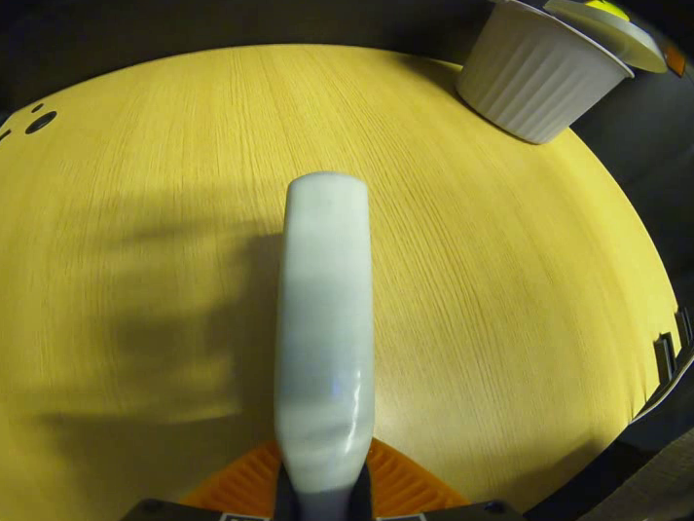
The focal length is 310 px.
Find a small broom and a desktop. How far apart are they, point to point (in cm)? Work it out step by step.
Small broom: pixel (325, 321), depth ≈ 10.6 cm
Desktop: pixel (106, 262), depth ≈ 17.3 cm
Difference in the image plane ≈ 15.0 cm
Depth difference = 17.3 - 10.6 = 6.7 cm
Distance = √(difference in the image plane² + depth difference²) = √(15.0² + 6.7²) = 16.4 cm
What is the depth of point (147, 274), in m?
0.17
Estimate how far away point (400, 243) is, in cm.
20.5
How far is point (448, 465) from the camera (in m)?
0.16
